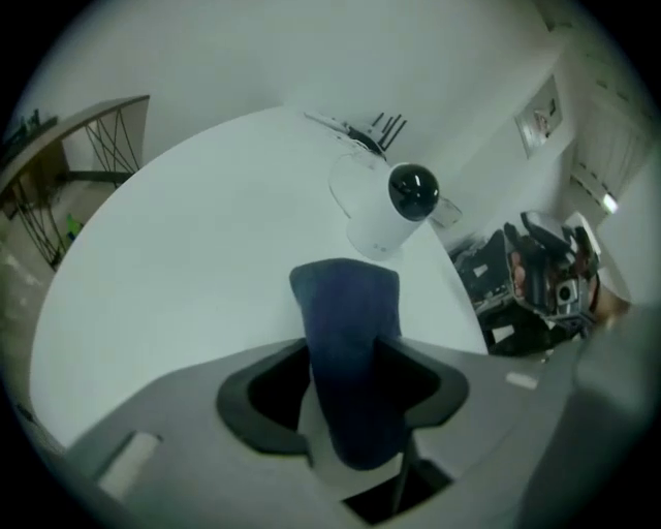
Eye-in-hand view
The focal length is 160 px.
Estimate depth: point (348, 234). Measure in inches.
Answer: Estimated at 8.3 inches.
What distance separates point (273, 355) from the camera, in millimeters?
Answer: Maybe 65 millimeters.
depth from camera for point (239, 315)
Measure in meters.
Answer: Maybe 0.099 meters.
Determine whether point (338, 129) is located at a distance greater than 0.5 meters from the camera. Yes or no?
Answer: yes
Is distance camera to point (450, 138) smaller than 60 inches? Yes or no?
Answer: yes
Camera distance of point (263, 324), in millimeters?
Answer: I'd say 105 millimeters.
